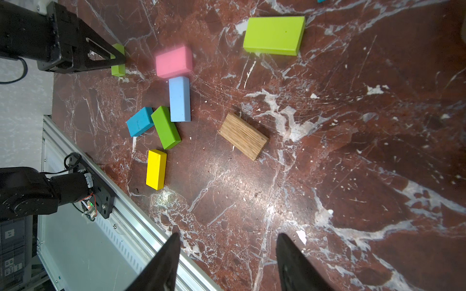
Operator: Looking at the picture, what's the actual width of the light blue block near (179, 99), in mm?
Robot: 32
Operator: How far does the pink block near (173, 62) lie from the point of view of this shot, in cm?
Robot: 24
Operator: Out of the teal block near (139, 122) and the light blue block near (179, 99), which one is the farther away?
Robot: teal block
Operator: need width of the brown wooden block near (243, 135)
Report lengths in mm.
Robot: 32
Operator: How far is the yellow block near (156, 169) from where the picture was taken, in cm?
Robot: 28
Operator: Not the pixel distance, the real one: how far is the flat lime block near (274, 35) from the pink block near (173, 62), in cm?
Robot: 15
